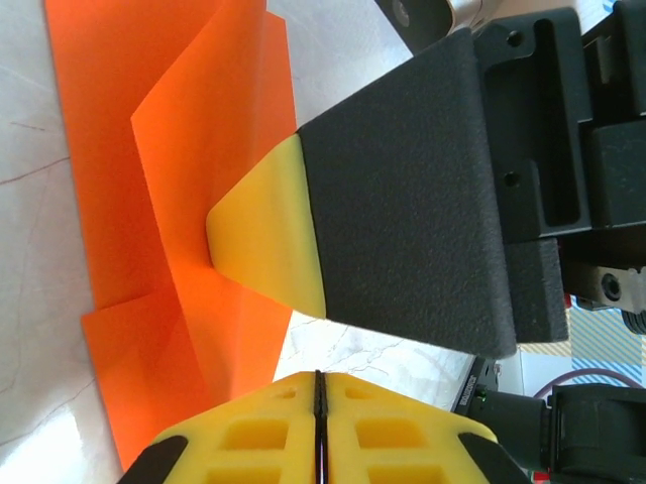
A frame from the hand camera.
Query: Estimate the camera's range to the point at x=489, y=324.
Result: 69 millimeters.
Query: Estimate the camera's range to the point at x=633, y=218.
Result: 71 millimeters.
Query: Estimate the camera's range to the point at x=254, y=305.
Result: 148 millimeters.
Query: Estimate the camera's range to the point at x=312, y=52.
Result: 187 millimeters.
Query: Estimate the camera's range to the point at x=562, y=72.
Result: 73 millimeters.
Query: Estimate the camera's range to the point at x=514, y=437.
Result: 341 millimeters.
